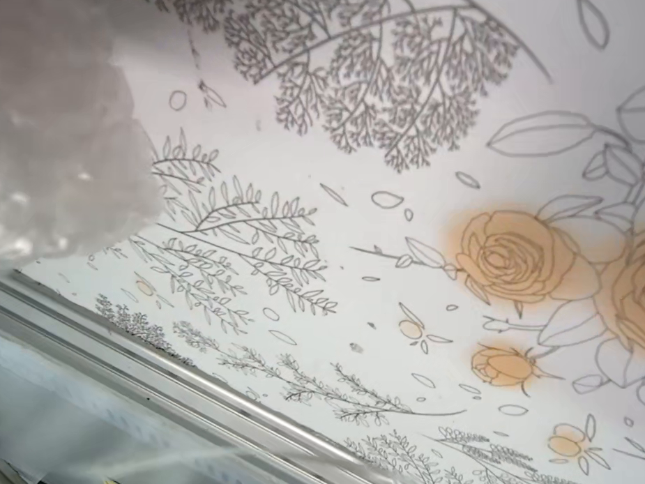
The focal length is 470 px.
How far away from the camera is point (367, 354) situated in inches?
6.30

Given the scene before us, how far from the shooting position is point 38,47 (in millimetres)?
79

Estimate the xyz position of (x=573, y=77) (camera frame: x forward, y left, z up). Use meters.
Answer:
(0.080, -0.045, 0.028)

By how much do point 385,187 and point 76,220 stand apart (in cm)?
6.4

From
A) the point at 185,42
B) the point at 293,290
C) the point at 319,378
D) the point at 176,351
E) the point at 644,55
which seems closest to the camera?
the point at 644,55

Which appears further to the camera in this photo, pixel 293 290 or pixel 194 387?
pixel 194 387

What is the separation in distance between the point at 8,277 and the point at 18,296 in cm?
1.5

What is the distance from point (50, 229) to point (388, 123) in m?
0.065

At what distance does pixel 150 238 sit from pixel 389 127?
109mm

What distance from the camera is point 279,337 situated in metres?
0.181

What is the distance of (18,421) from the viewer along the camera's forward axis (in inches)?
18.82

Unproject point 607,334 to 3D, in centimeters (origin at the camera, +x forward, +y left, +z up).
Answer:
(10.5, -7.1, -2.1)

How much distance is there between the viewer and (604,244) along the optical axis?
0.306ft

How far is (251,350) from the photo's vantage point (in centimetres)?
19.7

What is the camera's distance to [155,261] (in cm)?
18.9

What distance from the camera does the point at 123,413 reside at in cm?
32.3

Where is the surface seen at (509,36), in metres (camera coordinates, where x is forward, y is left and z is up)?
(0.082, -0.034, 0.034)

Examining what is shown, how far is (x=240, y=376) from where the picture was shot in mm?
216

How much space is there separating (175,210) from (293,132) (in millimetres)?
61

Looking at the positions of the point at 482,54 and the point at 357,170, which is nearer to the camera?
the point at 482,54

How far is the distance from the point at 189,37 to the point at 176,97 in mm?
17

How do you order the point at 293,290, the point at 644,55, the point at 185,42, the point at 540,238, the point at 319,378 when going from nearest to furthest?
1. the point at 644,55
2. the point at 540,238
3. the point at 185,42
4. the point at 293,290
5. the point at 319,378

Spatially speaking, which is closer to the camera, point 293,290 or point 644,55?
point 644,55
